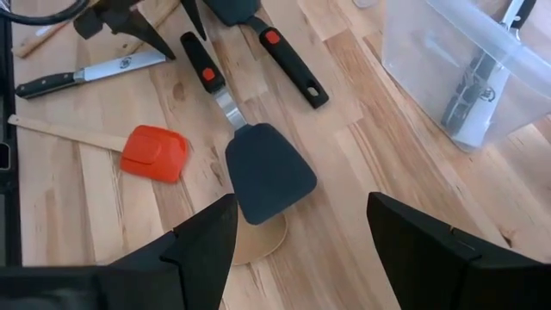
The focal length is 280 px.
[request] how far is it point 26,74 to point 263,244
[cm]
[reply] Point 263,244 lies at a distance from point 26,74 of about 48.3 cm.
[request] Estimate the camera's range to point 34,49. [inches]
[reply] The depth of point 34,49 is 18.4 in.
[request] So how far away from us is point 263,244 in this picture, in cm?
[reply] From the viewpoint of this photo, point 263,244 is 29.2 cm away.
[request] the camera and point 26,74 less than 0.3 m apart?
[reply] no
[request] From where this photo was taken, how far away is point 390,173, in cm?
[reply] Point 390,173 is at a depth of 29.4 cm.
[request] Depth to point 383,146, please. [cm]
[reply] From where the picture was taken, point 383,146 is about 30.5 cm away.
